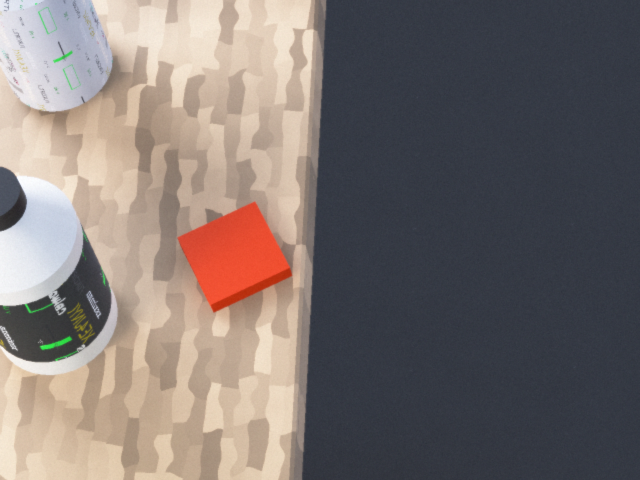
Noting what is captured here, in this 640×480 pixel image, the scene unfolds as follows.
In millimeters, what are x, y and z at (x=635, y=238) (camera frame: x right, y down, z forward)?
(299, -1, 2031)

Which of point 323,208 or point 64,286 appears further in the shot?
point 323,208

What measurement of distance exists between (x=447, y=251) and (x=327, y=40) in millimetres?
280

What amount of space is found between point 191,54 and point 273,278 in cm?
16.0

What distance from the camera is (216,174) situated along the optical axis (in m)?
1.18

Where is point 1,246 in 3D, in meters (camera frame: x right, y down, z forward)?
(-0.155, 0.003, 1.041)

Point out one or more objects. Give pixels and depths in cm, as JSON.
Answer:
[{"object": "tile", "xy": [234, 256], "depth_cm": 114.1}]

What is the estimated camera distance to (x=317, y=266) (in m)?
2.06

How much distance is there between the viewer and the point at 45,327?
108.6 centimetres

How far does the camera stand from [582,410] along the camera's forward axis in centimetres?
195.3

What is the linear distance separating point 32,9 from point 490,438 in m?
0.93

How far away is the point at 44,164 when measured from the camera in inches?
47.13

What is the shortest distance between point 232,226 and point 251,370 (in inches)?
3.27

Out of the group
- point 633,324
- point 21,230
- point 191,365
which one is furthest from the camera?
point 633,324

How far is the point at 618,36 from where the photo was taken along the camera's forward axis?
84.43 inches

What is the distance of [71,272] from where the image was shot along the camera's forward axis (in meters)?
1.07

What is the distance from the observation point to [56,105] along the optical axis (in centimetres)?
120.1

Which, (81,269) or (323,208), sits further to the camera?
(323,208)
